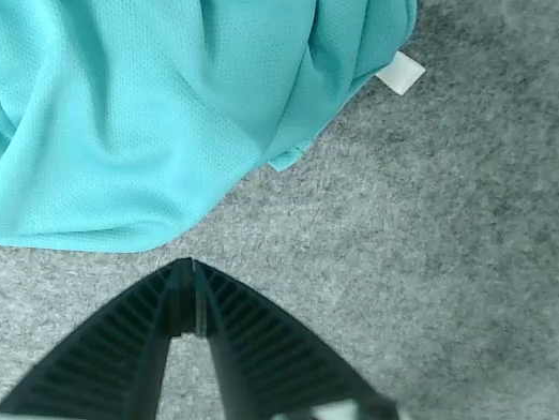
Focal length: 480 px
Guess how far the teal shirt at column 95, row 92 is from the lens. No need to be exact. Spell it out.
sixteen centimetres
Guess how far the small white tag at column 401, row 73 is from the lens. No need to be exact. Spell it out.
seventeen centimetres
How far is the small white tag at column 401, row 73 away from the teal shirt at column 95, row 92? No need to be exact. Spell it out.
eleven centimetres
